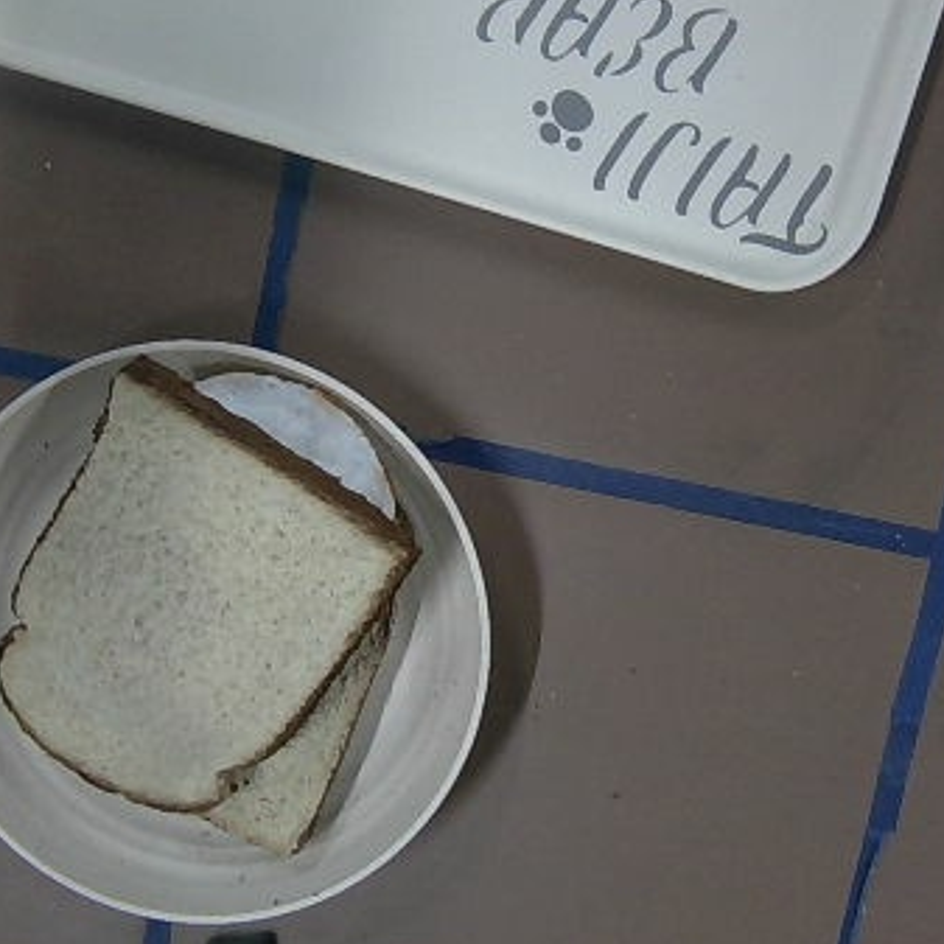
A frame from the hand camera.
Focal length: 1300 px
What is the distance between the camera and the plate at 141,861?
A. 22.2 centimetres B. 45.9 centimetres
B
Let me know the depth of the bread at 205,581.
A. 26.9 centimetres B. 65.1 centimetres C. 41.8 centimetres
C
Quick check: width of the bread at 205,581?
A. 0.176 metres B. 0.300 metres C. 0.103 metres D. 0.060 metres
C
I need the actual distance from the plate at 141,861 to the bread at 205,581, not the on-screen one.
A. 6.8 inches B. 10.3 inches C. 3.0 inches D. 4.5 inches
D
